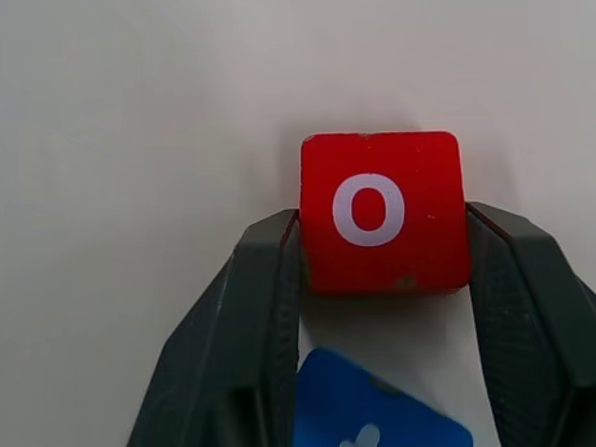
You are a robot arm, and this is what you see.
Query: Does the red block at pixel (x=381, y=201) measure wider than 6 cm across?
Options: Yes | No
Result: No
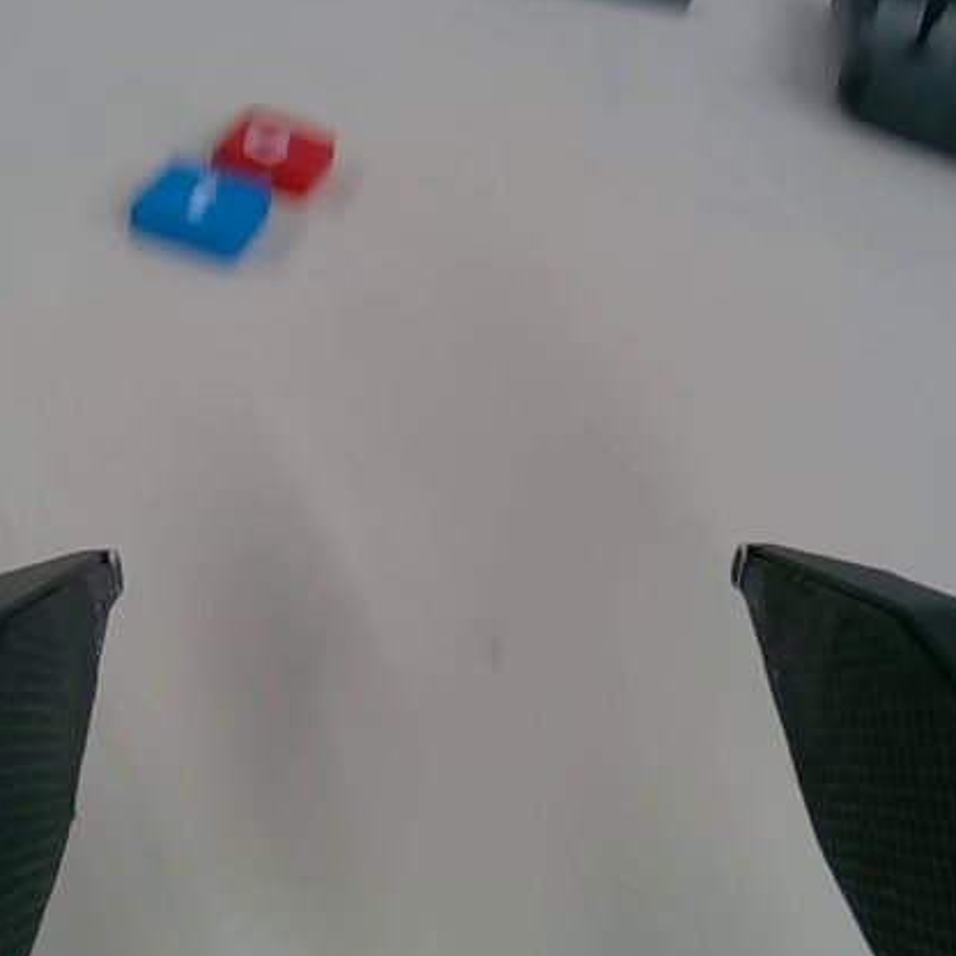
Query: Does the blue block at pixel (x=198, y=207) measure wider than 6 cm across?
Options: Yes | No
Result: No
